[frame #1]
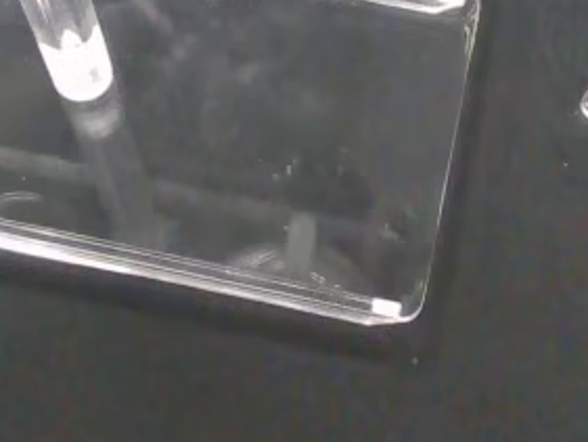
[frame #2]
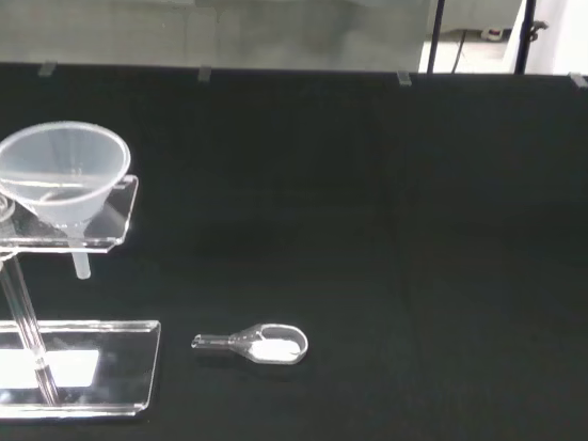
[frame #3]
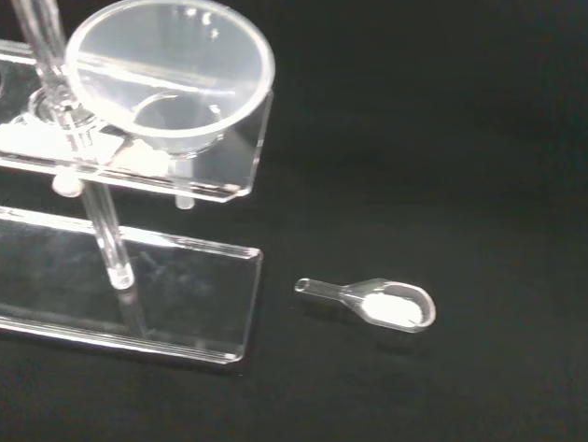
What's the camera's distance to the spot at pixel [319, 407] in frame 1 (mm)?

Roughly 310 mm from the viewpoint.

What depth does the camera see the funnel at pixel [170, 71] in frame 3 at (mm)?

Somewhere near 291 mm.

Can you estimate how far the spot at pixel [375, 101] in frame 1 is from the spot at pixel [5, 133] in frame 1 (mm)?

98 mm

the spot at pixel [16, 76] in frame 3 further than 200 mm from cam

Yes.

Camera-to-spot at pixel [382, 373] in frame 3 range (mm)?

The camera is 413 mm from the spot at pixel [382, 373] in frame 3.

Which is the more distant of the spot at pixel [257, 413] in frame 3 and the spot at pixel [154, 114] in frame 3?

The farther one is the spot at pixel [257, 413] in frame 3.

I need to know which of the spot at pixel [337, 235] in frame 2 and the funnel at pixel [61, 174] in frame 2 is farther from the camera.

The spot at pixel [337, 235] in frame 2 is the more distant one.

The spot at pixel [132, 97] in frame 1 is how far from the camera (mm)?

That's 336 mm.

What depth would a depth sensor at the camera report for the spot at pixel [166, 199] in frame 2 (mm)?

It's roughly 770 mm from the lens.

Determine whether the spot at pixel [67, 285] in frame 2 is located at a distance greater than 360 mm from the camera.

Yes.

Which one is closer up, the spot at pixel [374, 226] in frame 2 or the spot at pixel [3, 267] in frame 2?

The spot at pixel [3, 267] in frame 2, by the look of it.

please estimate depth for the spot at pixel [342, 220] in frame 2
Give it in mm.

Its depth is about 755 mm.

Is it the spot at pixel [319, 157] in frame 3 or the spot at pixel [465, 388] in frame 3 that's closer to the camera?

I'd say the spot at pixel [465, 388] in frame 3.

